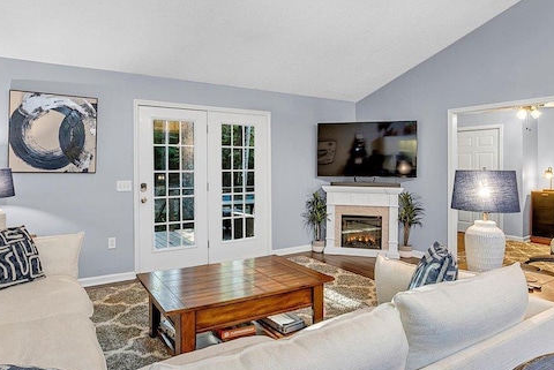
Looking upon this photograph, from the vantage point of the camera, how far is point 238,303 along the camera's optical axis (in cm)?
218

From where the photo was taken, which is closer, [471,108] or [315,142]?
[471,108]

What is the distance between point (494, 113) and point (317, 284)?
17.3 feet

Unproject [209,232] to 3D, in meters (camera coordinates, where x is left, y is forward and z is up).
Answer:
(0.86, 4.46, -0.59)

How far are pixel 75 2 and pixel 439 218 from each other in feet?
15.4

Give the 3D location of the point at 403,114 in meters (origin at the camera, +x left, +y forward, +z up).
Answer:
(-1.75, 5.19, 0.99)

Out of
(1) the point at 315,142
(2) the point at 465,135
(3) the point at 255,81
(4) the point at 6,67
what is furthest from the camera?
(2) the point at 465,135

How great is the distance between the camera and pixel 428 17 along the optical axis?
12.8 ft

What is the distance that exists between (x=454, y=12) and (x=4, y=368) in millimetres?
4607

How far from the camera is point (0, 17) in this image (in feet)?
8.76

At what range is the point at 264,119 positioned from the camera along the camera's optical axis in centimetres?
487

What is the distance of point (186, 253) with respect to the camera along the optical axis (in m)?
4.29

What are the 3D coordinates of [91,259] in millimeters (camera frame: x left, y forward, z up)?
(1950, 3635, -786)

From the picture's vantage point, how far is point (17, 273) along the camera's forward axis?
87.8 inches

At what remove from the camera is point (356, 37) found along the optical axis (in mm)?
4022

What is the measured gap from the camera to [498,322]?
1343mm

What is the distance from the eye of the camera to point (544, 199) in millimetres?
6140

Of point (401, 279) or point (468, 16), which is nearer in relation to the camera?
point (401, 279)

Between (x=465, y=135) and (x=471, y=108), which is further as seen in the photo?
(x=465, y=135)

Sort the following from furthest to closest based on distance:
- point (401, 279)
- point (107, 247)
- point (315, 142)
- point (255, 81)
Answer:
point (315, 142) > point (255, 81) > point (107, 247) > point (401, 279)

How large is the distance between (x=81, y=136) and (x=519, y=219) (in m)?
6.54

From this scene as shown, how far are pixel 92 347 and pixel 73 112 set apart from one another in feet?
8.73

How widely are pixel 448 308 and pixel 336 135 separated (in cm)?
419
